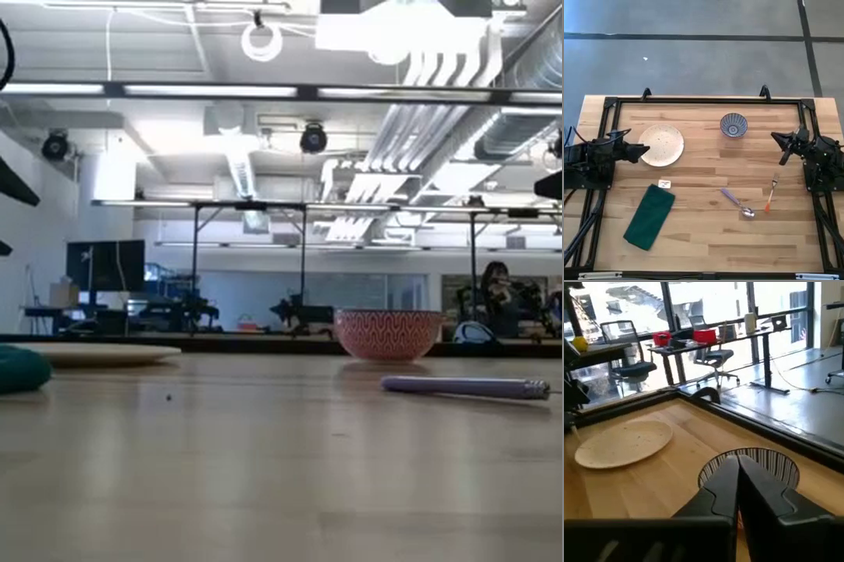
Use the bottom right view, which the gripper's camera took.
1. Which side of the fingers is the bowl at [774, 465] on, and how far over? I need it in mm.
70mm right
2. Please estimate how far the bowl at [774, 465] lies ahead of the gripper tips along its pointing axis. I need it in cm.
~21.0cm
